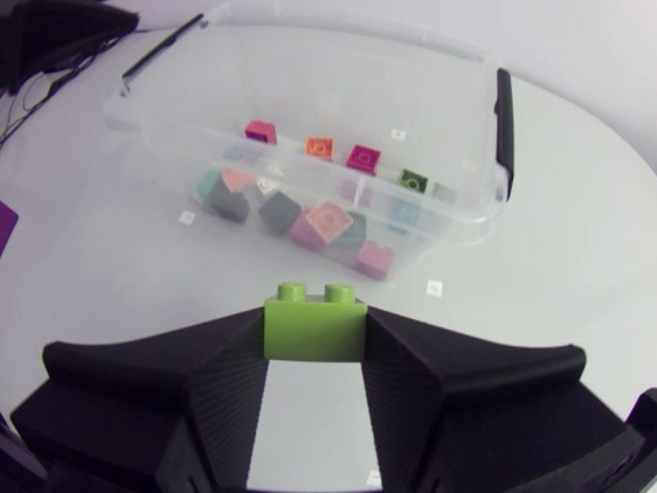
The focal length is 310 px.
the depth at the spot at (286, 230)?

28.2 cm from the camera.

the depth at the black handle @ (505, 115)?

15.4 cm from the camera.

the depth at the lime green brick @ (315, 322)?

9.3 cm from the camera.

